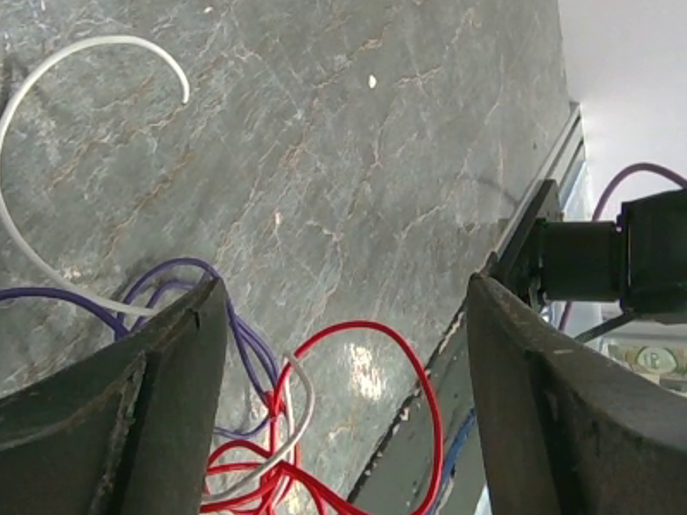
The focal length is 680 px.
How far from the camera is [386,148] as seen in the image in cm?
31.5

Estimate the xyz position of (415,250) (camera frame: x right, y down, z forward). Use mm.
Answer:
(37, -4, 345)

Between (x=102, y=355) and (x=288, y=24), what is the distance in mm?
173

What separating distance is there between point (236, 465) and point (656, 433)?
0.544ft

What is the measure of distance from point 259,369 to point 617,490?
0.172 m

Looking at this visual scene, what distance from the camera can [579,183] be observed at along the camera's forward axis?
2.421ft

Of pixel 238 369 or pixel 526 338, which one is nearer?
pixel 526 338

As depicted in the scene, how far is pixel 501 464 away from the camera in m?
0.116

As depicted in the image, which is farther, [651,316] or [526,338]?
[651,316]

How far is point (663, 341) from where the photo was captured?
0.874 metres

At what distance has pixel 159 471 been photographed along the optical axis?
98 mm

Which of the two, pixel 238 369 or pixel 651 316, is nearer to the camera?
pixel 238 369

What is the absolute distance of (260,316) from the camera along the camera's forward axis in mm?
229

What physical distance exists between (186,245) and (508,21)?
399 millimetres

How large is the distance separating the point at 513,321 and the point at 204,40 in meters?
0.135

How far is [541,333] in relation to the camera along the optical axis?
11.0cm

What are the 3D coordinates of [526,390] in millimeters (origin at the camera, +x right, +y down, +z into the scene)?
(26, 19, 98)

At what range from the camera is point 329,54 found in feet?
0.878

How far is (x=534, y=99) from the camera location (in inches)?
22.71

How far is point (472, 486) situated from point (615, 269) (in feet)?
0.621

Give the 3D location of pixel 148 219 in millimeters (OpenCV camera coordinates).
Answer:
(-53, -10, 184)

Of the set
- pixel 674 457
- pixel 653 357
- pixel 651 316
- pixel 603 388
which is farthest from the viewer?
pixel 653 357

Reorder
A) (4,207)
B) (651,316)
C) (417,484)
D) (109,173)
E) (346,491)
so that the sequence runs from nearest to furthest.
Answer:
(4,207)
(109,173)
(346,491)
(417,484)
(651,316)
